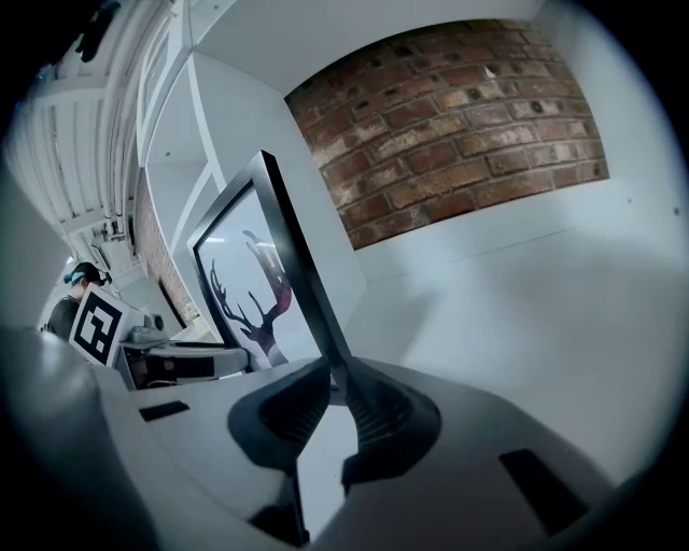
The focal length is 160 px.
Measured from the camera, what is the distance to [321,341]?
0.362 ft

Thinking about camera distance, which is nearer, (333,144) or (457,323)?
(457,323)

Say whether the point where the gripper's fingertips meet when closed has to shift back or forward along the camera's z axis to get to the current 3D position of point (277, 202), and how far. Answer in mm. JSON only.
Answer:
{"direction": "back", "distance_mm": 19}

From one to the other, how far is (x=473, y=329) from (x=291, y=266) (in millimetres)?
175

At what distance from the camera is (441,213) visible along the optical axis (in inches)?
12.69

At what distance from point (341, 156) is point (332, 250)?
0.268 meters

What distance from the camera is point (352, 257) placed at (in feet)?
1.061

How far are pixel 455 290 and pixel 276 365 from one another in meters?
0.241

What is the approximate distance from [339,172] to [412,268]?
0.290 meters

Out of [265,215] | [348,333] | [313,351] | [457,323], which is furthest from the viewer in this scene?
[348,333]

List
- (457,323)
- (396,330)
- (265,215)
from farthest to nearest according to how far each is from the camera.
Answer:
(396,330)
(457,323)
(265,215)

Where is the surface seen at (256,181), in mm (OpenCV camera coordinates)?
(-54, -63, 89)

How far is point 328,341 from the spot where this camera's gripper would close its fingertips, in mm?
9

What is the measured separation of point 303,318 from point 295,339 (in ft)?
0.077

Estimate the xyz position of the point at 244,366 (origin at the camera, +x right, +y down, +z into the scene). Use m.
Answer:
(-0.106, 0.098, 0.153)

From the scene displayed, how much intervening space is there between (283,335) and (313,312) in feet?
0.143

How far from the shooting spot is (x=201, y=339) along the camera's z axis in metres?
0.674

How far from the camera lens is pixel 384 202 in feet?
1.181

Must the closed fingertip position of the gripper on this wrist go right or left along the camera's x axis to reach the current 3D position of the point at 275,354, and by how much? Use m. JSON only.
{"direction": "left", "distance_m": 0.056}

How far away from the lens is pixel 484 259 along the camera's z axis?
8.87 inches

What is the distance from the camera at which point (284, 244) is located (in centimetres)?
10.0

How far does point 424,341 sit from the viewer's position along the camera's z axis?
14.9 centimetres

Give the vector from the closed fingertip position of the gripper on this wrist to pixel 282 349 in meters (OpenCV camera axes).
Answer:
(-0.046, 0.011, 0.030)

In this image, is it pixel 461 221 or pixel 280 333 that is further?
pixel 461 221

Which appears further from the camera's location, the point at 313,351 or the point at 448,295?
the point at 448,295

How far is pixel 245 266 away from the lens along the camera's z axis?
0.124 meters

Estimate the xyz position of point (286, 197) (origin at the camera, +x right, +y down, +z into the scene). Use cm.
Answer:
(-3.9, -6.0, 10.9)
